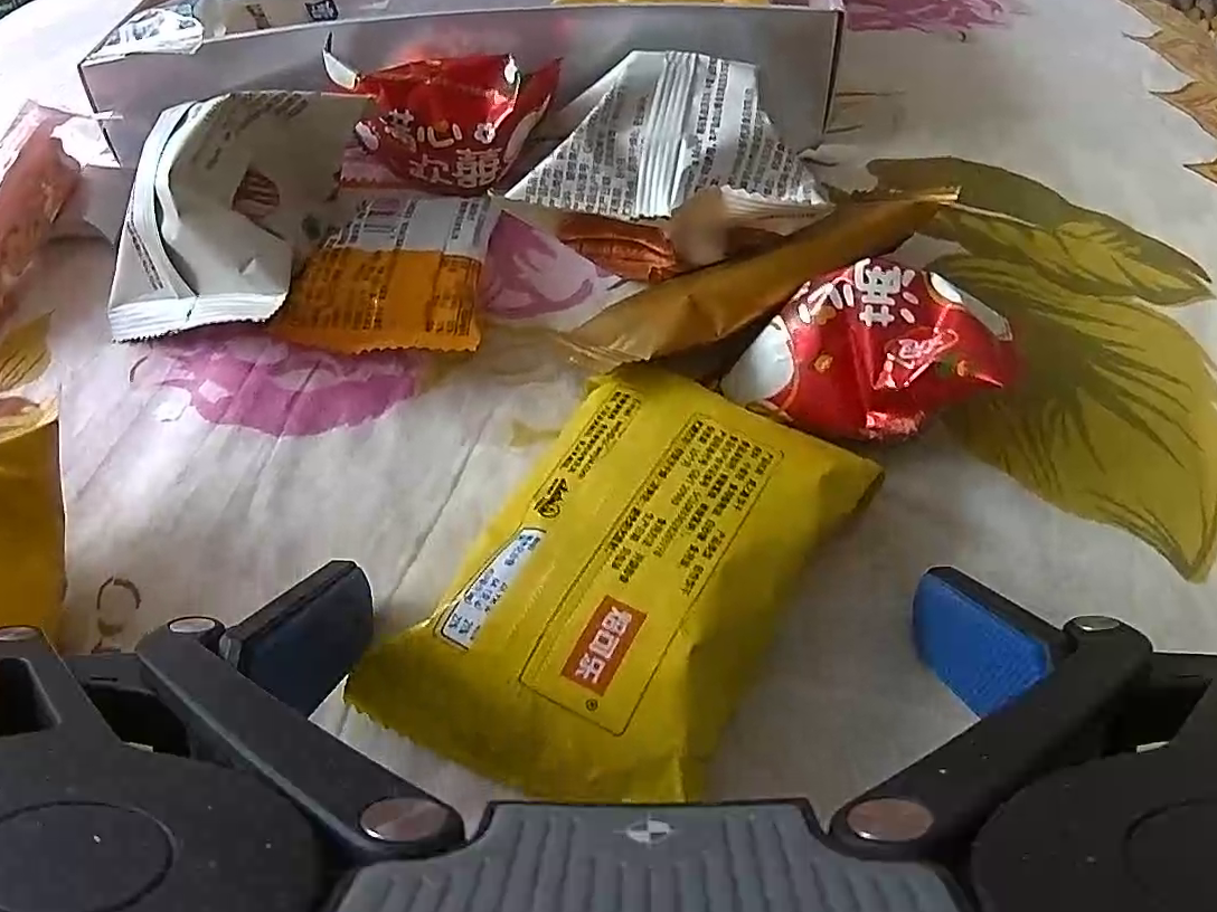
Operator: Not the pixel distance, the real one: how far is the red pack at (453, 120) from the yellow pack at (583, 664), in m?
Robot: 0.144
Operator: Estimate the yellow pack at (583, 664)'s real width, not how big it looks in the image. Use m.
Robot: 0.050
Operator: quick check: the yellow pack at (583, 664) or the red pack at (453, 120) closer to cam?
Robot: yellow pack
